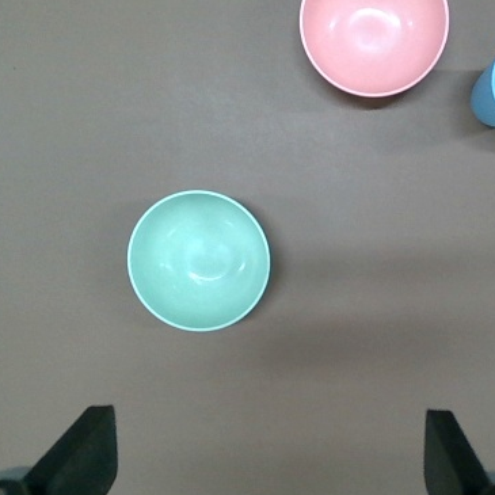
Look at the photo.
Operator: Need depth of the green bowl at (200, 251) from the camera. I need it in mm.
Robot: Approximately 545 mm.
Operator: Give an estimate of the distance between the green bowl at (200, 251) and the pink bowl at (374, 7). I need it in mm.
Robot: Roughly 300 mm in a straight line.
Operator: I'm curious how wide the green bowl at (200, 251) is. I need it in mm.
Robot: Best guess: 137 mm.
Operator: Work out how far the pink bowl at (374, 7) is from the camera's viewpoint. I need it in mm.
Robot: Roughly 512 mm from the viewpoint.
